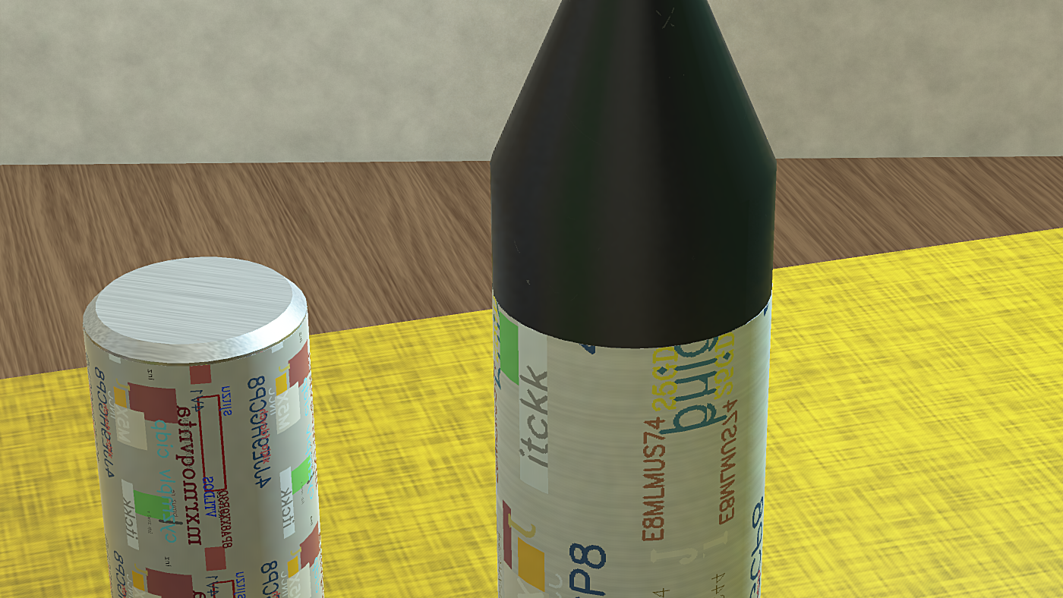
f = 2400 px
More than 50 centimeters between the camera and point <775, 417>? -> yep
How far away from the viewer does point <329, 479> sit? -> around 85.3 centimeters
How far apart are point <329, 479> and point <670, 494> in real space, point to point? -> around 24.1 centimeters
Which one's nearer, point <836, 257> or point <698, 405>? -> point <698, 405>
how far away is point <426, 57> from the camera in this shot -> around 303.6 centimeters
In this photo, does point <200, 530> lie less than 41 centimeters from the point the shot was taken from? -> nope
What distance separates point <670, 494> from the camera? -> around 63.8 centimeters
